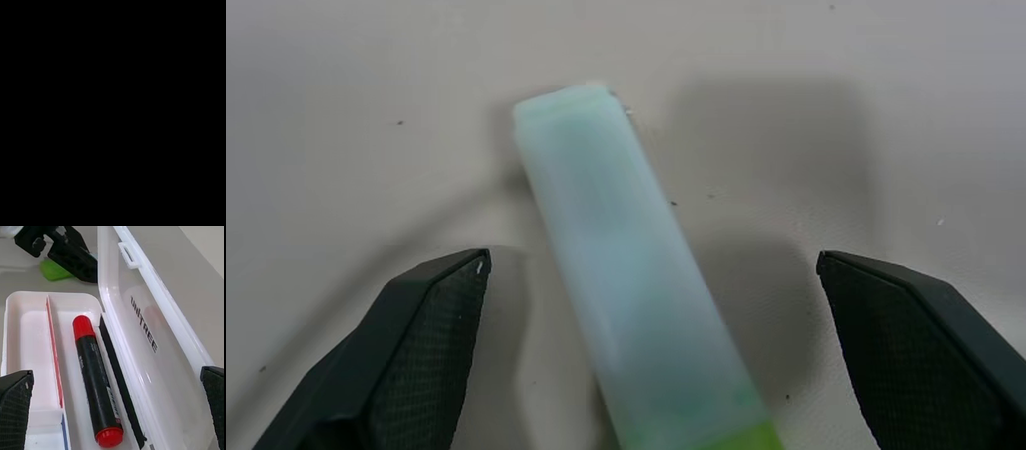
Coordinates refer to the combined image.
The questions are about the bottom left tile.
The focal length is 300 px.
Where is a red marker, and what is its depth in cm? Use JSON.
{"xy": [96, 381], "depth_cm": 21.4}
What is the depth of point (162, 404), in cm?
17.6
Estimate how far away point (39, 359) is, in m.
0.245
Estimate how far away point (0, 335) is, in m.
0.264
